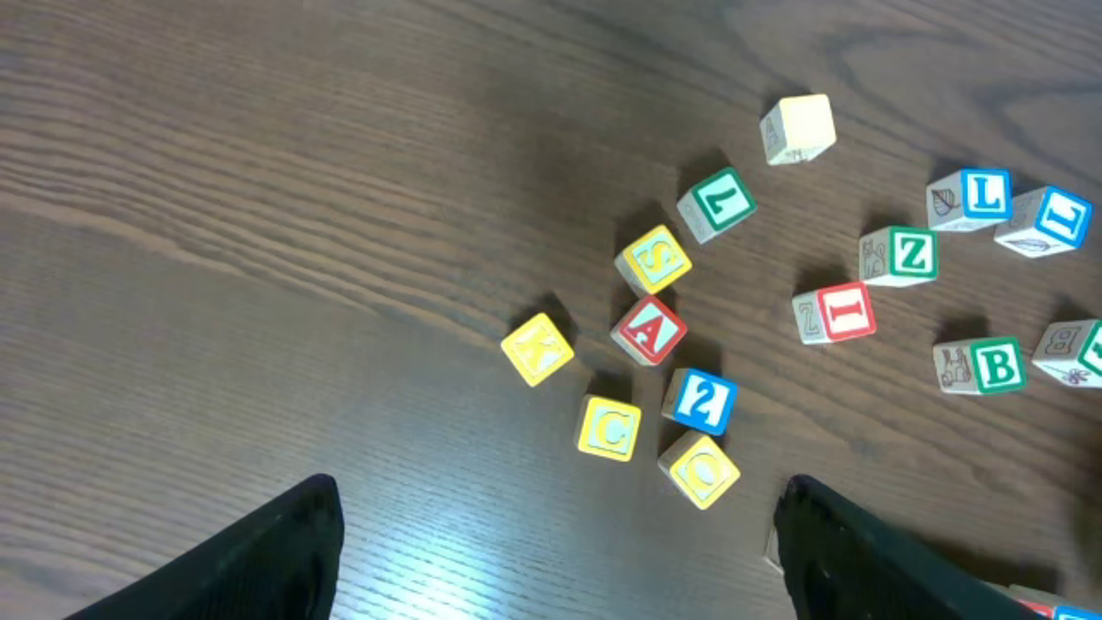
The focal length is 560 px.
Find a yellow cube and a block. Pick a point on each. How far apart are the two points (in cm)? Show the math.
Yellow cube: at (538, 350), depth: about 30.6 cm
Block: at (798, 123), depth: about 32.6 cm
Offset in the image plane: about 20.1 cm
Depth offset = 32.6 - 30.6 = 2.0 cm
Straight-line distance = sqrt(offset in the image plane^2 + depth offset^2) = sqrt(20.1^2 + 2.0^2) = 20.2 cm
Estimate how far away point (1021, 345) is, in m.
0.352
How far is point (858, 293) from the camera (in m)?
0.318
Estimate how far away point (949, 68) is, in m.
0.370
